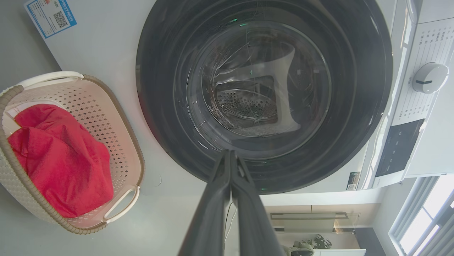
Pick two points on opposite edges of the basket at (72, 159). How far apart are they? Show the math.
Physical span ≈ 28.8 cm
Opposite edges: (72, 72), (72, 232)
Span in pixels = 232 - 72 = 160 px
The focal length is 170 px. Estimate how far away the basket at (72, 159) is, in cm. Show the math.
Depth = focal length * physical span / span in pixels = 170 * 28.8 / 160 = 30.6 cm
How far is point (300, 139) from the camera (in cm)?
37.9
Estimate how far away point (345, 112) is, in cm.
30.7
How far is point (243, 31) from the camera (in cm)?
31.3
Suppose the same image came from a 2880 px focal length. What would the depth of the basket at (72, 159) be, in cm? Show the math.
Depth = focal length * physical span / span in pixels = 2880 * 28.8 / 160 = 518.4 cm
